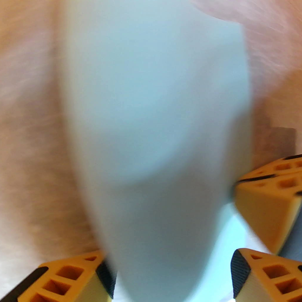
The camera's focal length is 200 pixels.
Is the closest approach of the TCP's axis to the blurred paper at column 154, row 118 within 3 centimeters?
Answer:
No.
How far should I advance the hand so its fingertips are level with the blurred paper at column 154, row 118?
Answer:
Roughly 1.8 centimeters.
